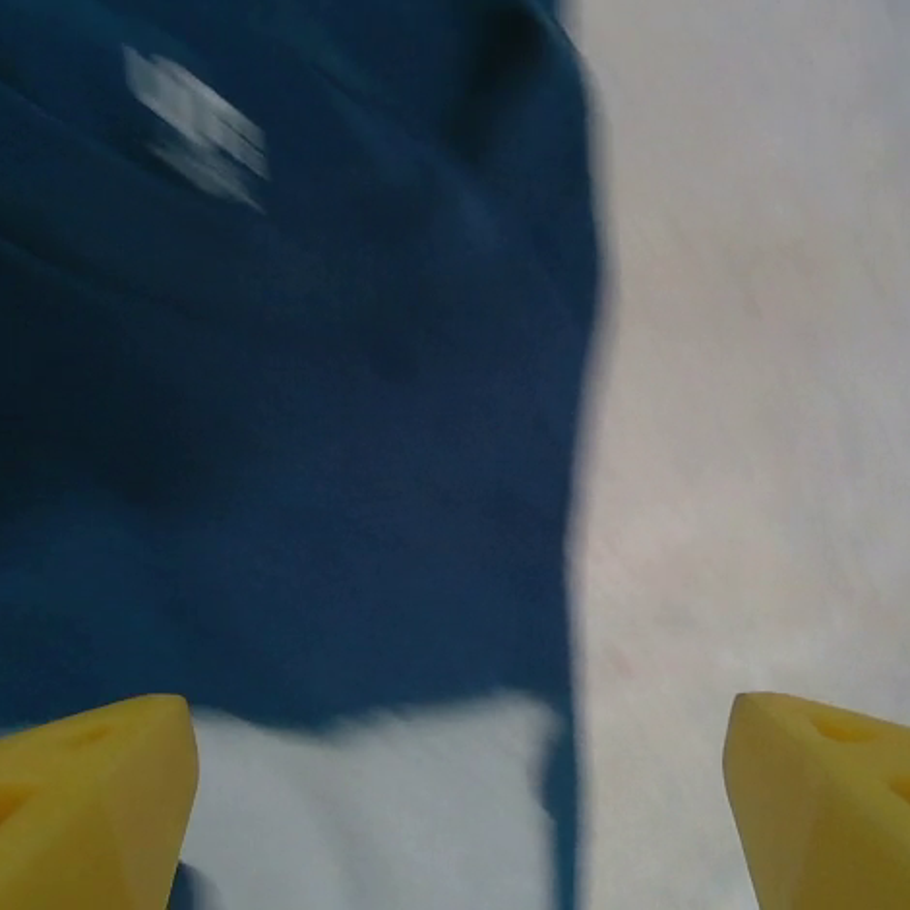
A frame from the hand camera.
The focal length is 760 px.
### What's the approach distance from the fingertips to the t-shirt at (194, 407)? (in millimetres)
84 mm.

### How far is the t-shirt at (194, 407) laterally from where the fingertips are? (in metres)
Left: 0.057 m.

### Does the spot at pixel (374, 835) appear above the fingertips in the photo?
No.

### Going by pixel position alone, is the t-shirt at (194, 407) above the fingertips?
Yes.

